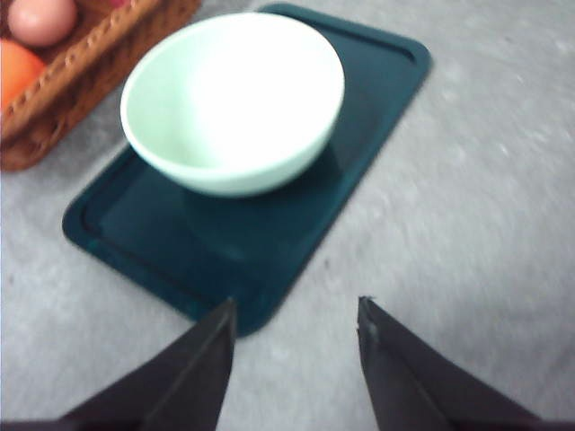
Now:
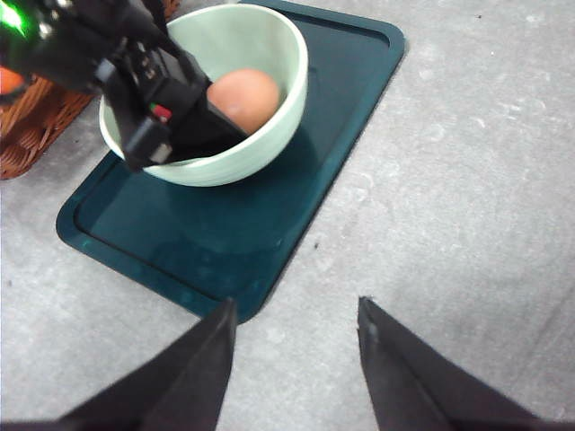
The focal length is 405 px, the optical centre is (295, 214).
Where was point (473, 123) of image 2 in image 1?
[496, 149]
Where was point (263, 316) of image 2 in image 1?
[268, 331]
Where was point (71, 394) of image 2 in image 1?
[67, 399]
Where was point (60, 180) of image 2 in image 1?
[69, 177]
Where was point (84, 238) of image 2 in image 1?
[90, 238]
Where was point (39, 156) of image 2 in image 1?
[48, 150]
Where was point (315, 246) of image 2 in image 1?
[326, 263]
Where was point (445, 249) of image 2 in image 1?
[458, 275]
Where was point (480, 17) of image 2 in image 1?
[509, 40]
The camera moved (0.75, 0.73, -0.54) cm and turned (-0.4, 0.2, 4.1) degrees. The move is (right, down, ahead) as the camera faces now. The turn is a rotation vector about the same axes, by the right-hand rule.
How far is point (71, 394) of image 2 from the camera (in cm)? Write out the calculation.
Same point in image 1: (67, 399)
Lens distortion: small
With the camera's turn undone = (67, 399) rotated by (0.4, -0.2, -4.1) degrees = (80, 412)
Parallax in y = 412 - 394 = 18 px
Pixels from centre = 412 - 214 = 198 px
Depth = (focal length · move down - pixels from centre · move ahead) / parallax = (405 · 0.73 - 198 · (-0.54)) / 18 = (295.65 - (-106.92)) / 18 = 402.57 / 18 = 22.4 cm
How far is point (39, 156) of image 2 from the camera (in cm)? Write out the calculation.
Same point in image 1: (48, 150)
Lens distortion: small
With the camera's turn undone = (48, 150) rotated by (0.4, -0.2, -4.1) degrees = (42, 165)
Parallax in y = 165 - 156 = 9 px, too small to triangulate
Estimated depth ≈ 31.7 cm
